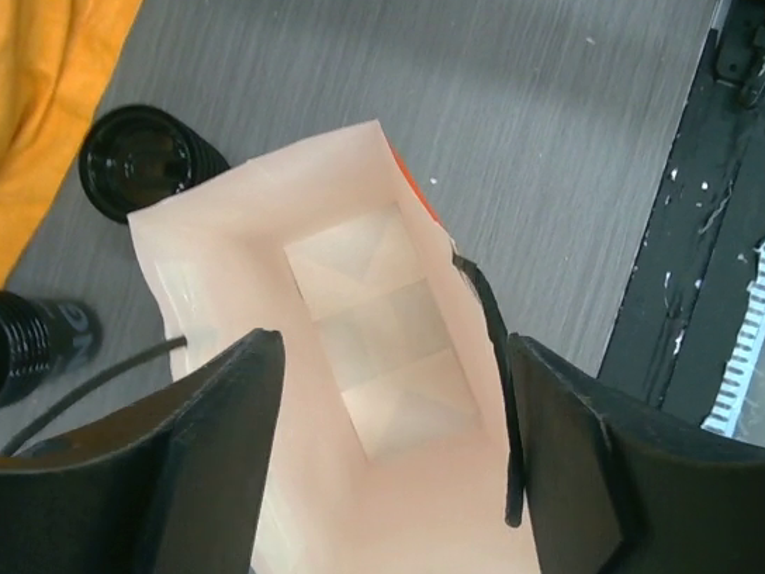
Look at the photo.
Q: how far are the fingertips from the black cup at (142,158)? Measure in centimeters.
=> 34.8 centimeters
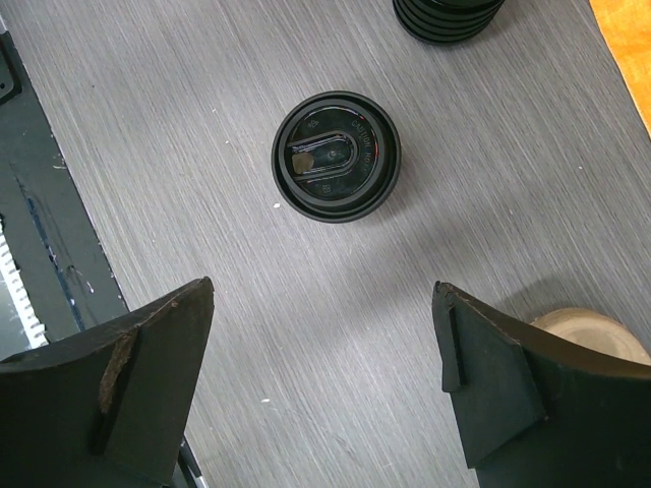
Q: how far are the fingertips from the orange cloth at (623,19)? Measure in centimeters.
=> 34.8 centimeters
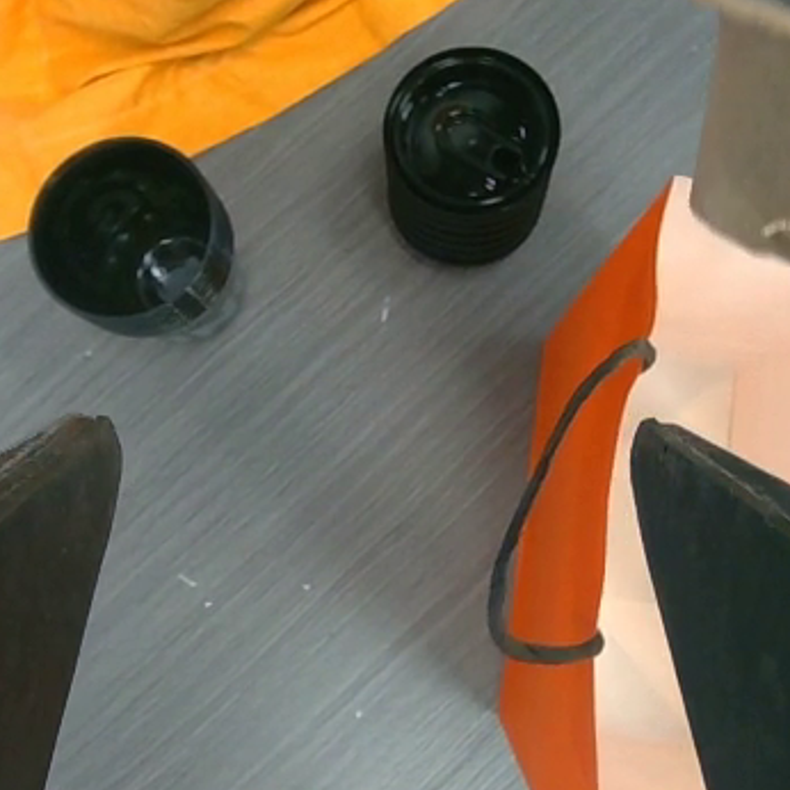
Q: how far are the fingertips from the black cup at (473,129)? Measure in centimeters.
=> 34.4 centimeters
